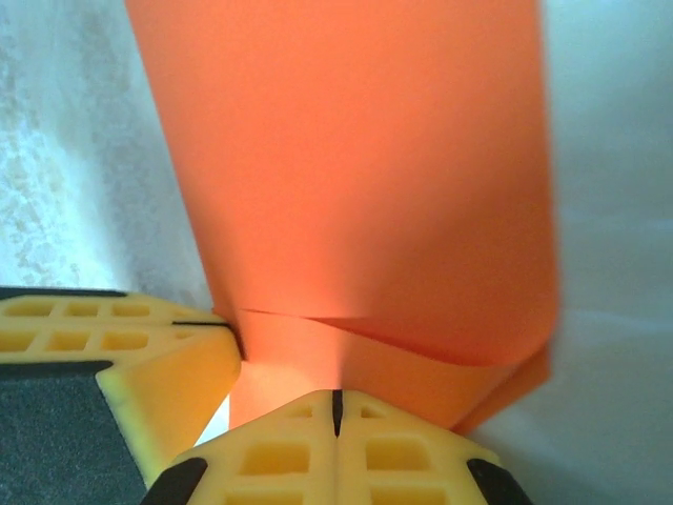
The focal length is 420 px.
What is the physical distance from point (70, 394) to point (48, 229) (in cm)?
20.5

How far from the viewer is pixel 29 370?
0.08 meters

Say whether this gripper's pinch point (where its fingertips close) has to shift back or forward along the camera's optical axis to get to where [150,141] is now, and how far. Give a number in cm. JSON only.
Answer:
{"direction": "forward", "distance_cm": 3.1}

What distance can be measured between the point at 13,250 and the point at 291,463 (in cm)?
39.2

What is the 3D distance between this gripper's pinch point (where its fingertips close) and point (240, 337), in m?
0.04

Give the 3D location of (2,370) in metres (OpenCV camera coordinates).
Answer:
(-0.066, 0.023, 0.081)

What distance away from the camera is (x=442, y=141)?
0.06m

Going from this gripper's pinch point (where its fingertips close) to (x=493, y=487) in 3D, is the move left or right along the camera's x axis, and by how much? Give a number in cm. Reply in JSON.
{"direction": "right", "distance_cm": 2.1}

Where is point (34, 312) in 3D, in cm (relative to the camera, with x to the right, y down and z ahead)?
(-8.2, 1.5, 11.0)

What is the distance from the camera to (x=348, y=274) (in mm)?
84

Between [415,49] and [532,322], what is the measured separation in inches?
1.73

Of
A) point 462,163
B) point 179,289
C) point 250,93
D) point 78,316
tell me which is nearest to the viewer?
point 462,163

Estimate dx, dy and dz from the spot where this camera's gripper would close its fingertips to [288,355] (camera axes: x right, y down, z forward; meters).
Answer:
(-0.013, -0.010, 0.014)

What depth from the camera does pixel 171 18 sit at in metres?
0.10

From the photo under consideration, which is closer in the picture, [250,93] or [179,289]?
[250,93]

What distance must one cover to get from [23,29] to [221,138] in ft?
0.47

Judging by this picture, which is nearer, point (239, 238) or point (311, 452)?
point (311, 452)

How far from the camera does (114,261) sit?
0.590 ft

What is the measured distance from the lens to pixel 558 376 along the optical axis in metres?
0.06

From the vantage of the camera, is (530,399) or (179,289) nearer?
(530,399)

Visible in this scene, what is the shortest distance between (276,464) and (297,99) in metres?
0.07

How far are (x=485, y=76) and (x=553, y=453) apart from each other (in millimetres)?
58

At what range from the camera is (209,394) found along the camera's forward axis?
0.361 ft

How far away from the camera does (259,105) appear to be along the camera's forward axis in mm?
87

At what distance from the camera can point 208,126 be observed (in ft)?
0.34

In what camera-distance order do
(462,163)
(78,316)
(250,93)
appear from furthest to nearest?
(78,316) → (250,93) → (462,163)

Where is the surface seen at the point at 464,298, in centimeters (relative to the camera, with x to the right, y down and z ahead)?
(2.1, 0.7, 6.7)
